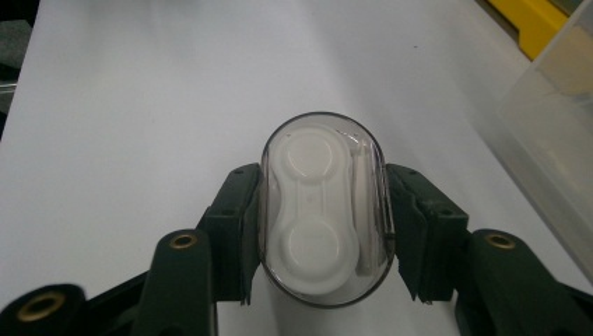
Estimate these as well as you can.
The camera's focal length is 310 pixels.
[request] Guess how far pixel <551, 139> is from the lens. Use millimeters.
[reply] About 125 mm
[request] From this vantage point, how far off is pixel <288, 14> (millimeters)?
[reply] About 221 mm
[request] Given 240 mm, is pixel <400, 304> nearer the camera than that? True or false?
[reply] True
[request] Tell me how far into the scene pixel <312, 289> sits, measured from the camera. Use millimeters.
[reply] About 70 mm
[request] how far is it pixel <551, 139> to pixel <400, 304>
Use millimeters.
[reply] About 92 mm
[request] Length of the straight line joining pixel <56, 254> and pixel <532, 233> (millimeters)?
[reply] About 208 mm
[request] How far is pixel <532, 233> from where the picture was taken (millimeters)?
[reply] About 140 mm
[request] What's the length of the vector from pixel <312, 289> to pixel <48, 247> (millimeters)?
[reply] About 120 mm
